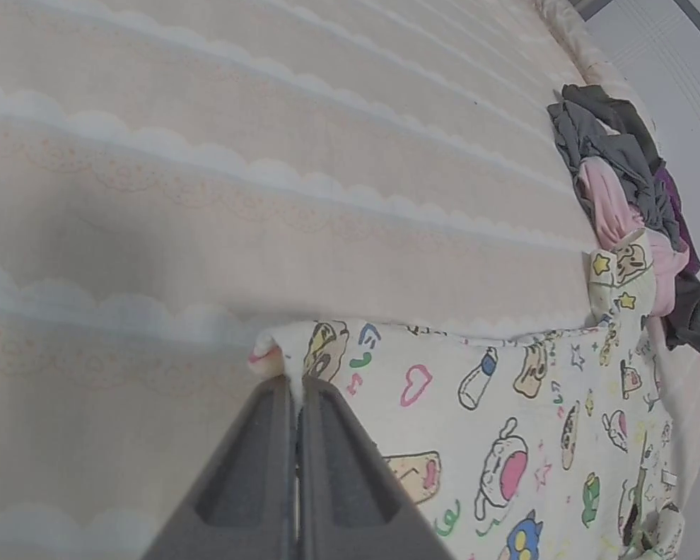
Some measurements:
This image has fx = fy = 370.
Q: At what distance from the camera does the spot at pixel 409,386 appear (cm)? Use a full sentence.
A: The camera is separated from the spot at pixel 409,386 by 16.9 cm.
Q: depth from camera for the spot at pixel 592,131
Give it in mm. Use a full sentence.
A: The spot at pixel 592,131 sits 499 mm from the camera.
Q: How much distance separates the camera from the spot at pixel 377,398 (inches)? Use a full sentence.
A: From the lens, the spot at pixel 377,398 is about 6.1 in away.
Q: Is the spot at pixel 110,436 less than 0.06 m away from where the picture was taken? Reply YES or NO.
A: NO
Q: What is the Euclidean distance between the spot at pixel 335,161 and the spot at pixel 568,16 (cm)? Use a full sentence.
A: The distance from the spot at pixel 335,161 to the spot at pixel 568,16 is 116.1 cm.
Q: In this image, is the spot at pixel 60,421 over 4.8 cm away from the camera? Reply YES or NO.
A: YES
